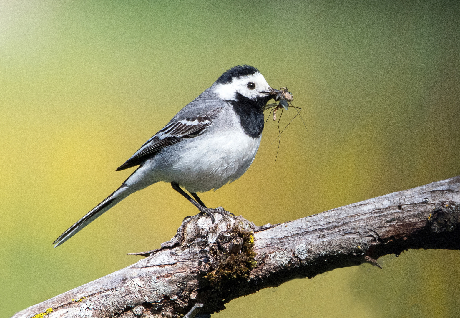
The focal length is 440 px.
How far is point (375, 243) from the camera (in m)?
0.195
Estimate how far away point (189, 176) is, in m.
0.262
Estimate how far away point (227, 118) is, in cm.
26.3
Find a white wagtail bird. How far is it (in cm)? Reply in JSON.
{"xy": [198, 144], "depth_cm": 25.9}
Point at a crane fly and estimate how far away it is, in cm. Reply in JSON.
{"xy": [282, 105], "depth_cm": 28.0}
